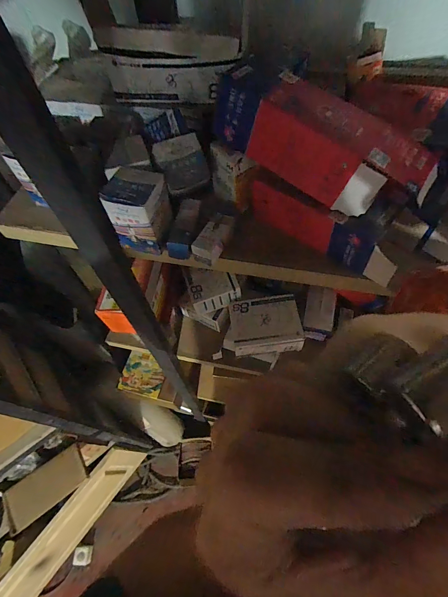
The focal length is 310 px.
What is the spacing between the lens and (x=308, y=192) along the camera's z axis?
296 millimetres

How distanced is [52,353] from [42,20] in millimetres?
726

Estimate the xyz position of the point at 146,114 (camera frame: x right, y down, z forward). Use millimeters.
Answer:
(-92, -218, 373)

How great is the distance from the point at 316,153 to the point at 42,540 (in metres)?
1.166

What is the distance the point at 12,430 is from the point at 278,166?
683 millimetres

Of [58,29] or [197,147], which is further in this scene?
[58,29]

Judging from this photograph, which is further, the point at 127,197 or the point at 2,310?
the point at 2,310

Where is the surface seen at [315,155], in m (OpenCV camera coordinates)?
(0.080, -0.124, 0.274)

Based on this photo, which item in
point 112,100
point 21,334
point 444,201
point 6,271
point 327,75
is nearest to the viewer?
point 444,201

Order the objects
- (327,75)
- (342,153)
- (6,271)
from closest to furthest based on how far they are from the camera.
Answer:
(342,153)
(327,75)
(6,271)

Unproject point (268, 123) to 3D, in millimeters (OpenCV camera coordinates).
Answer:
(39, -154, 276)

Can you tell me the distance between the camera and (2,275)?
69.6 centimetres

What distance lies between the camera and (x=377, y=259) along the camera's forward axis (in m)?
0.281

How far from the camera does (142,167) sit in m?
0.302

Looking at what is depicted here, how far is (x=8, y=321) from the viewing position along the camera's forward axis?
73.7cm

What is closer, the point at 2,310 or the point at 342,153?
the point at 342,153

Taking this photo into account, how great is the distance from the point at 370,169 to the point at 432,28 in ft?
1.025

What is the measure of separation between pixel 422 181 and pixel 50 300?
84.9cm

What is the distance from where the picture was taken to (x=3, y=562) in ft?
3.738

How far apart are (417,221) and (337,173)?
0.094 meters

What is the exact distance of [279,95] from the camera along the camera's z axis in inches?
10.62

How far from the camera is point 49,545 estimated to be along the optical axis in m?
0.934

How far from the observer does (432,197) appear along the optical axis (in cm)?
29.4
